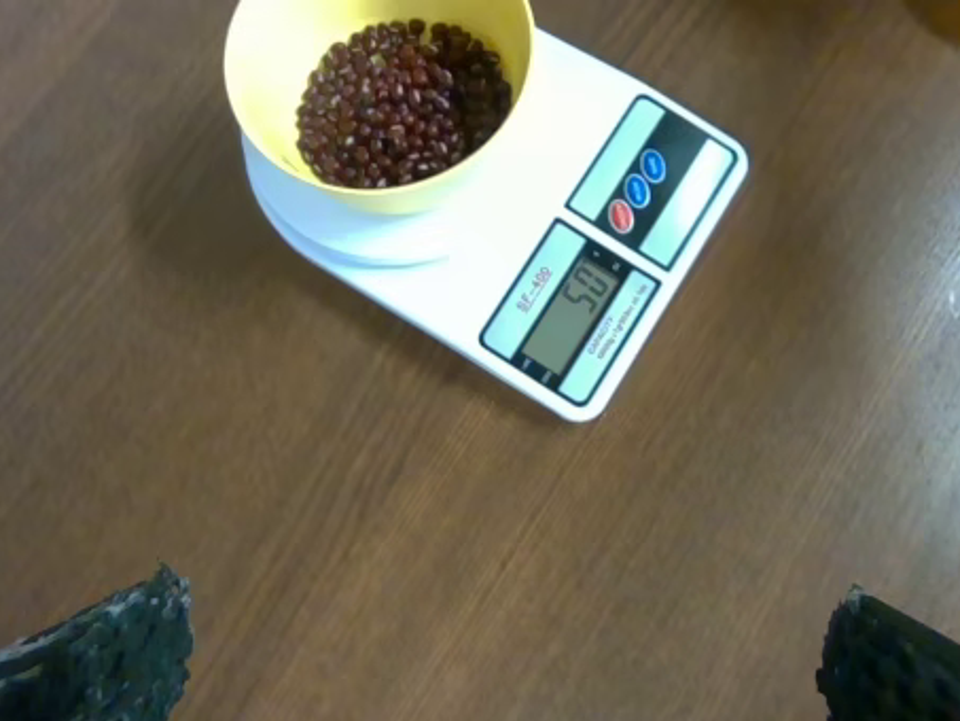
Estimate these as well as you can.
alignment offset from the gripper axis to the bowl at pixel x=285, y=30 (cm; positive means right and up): [-9.7, 7.9]
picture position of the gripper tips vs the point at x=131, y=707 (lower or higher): higher
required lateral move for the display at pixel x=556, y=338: right
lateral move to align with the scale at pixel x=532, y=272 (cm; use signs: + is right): 0.7
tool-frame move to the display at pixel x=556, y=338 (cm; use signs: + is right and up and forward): [1.7, -4.3, 20.9]
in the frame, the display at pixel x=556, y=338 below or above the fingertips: above
